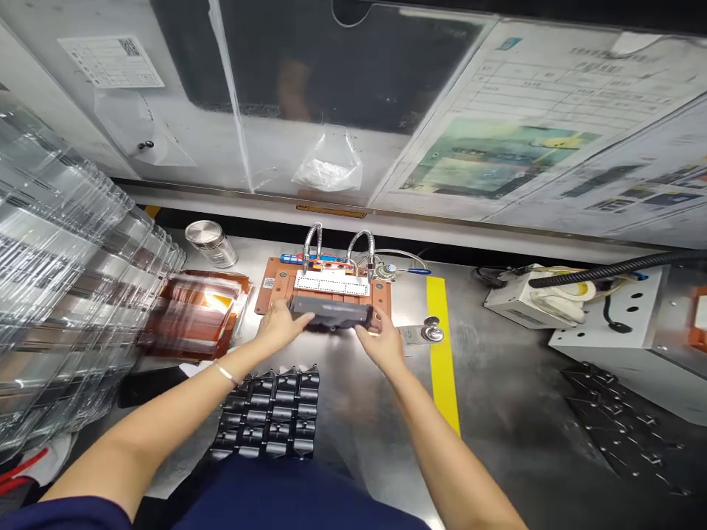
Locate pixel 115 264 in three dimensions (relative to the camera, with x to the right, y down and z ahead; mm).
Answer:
(-388, -1, 300)

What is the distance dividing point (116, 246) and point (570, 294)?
0.974 metres

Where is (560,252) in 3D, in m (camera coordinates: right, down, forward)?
(0.478, -0.041, 0.699)

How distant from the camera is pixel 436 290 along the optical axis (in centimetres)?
72.5

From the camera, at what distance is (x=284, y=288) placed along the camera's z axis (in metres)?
0.511

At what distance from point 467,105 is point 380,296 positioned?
17.22 inches

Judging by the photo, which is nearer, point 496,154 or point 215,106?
point 215,106

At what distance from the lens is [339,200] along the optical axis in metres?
0.437

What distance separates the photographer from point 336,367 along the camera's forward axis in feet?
2.200

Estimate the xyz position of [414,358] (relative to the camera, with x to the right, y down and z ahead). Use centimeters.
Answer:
(13.6, 29.3, 61.3)

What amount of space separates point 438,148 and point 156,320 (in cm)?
66.0

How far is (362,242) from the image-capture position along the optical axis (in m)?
0.604

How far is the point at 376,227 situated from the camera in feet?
1.843

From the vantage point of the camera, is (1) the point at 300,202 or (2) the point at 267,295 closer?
(1) the point at 300,202

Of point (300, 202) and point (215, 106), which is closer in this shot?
point (215, 106)

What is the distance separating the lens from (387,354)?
0.408 meters

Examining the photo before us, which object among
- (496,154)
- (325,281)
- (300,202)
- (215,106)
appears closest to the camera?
(215,106)

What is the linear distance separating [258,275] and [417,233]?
1.378 feet

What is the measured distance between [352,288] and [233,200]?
364 millimetres

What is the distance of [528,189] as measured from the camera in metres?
0.415

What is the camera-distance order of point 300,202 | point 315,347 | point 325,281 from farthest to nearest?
point 315,347
point 325,281
point 300,202

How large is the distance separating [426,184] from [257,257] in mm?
457

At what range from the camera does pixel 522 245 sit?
0.660 meters
